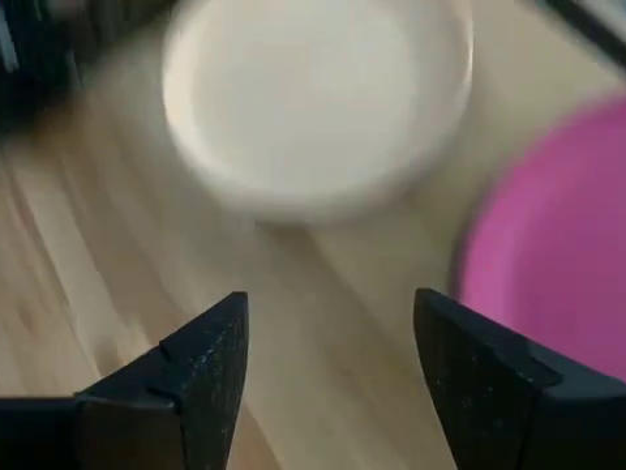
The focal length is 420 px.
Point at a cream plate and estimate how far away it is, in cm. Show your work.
Location: (316, 97)
Endpoints: (166, 112), (464, 112)
Size in pixels = 464 - 166 = 298 px
True size ~ 17.9 cm
Depth = focal length * true size / size in pixels = 420 * 17.9 / 298 = 25.2 cm
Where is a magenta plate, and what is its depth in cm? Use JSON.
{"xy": [597, 235], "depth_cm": 19.4}
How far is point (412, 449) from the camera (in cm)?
25.6
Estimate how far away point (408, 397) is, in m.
0.26
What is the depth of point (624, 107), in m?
0.18
